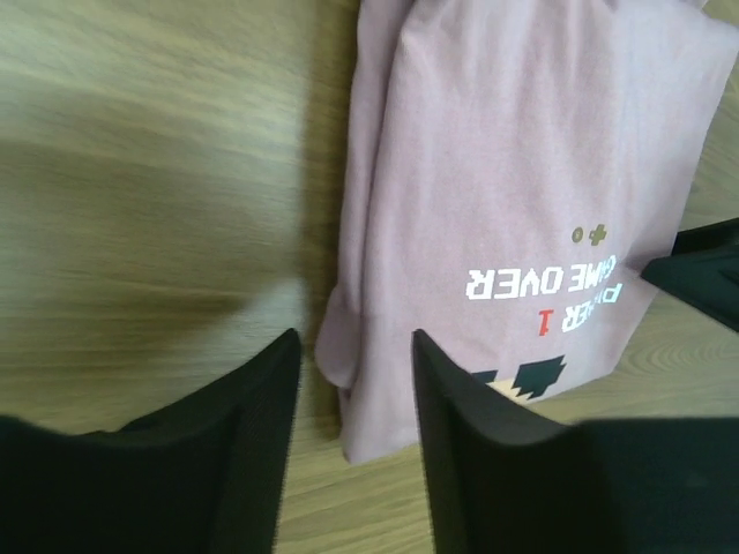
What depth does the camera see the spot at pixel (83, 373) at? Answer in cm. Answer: 14.0 centimeters
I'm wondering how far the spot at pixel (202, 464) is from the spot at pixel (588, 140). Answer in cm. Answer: 19.8 centimeters
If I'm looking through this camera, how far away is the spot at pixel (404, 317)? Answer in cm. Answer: 17.5 centimeters
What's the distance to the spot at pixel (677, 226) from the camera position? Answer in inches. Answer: 10.4 inches
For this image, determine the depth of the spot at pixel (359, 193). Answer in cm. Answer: 15.7 centimeters
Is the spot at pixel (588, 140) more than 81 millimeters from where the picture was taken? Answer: yes
